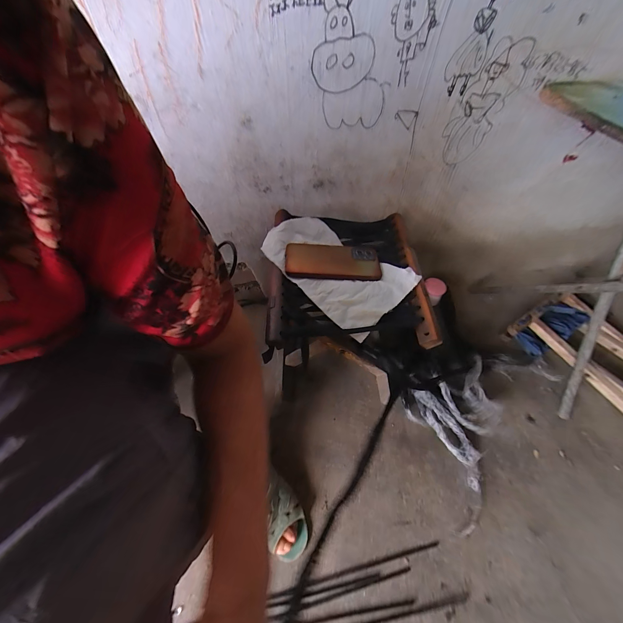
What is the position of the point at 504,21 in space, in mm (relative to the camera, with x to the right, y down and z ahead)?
(307, -463, 442)

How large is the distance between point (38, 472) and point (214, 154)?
503 mm

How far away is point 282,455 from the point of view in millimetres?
544

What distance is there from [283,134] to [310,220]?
15.1 centimetres

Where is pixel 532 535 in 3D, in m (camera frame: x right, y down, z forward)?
(0.397, 0.402, 0.498)

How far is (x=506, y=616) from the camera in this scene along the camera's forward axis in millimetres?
439

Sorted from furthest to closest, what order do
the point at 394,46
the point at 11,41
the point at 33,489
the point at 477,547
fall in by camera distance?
the point at 477,547
the point at 394,46
the point at 33,489
the point at 11,41

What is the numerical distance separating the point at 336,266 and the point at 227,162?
0.917ft

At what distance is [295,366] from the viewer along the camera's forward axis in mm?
634

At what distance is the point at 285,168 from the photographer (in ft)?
1.757

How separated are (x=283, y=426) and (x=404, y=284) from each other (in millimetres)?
368

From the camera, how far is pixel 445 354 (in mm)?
667

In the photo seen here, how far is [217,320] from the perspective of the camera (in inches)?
9.72

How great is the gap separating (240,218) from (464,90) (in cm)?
48.5

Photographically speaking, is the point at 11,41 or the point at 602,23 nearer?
the point at 11,41

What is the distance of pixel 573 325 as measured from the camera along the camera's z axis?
2.312 ft

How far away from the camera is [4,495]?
0.441ft

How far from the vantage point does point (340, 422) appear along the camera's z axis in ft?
1.960

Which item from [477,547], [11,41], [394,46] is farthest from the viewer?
[477,547]

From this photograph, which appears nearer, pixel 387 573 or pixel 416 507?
pixel 387 573

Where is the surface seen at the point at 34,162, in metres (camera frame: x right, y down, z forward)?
(-0.109, -0.059, 0.109)

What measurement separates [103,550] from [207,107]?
20.89 inches

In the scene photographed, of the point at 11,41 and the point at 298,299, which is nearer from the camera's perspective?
the point at 11,41
